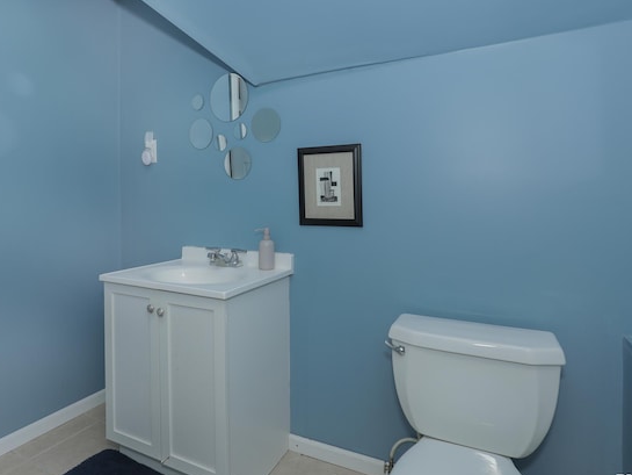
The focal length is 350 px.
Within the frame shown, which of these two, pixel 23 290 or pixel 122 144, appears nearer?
pixel 23 290

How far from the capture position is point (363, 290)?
60.5 inches

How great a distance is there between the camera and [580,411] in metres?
1.26

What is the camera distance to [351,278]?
155 cm

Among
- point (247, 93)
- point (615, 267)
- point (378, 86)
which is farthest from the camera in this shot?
point (247, 93)

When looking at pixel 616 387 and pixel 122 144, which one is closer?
pixel 616 387

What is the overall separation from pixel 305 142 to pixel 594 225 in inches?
44.0

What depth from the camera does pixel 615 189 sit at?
1.18m

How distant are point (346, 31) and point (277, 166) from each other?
0.64 m

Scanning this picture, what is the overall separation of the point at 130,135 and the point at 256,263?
1176mm

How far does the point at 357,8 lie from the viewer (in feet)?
4.00

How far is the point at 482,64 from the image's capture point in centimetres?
130

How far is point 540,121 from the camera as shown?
1.24m

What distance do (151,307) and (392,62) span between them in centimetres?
140

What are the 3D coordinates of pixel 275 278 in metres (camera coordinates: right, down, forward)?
(-0.18, 0.18, 1.53)

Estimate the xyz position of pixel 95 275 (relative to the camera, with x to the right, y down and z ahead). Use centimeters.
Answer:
(-131, 23, 203)

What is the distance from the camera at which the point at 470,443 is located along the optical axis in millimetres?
1162

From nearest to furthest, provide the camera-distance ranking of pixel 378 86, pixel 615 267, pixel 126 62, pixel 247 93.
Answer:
pixel 615 267 → pixel 378 86 → pixel 247 93 → pixel 126 62

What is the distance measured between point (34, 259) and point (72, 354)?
23.1 inches

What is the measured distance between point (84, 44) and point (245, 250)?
1473 millimetres

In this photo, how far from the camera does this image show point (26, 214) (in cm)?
165

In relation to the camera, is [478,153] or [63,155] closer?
[478,153]

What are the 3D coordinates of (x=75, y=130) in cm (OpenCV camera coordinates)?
(-133, -59, 186)
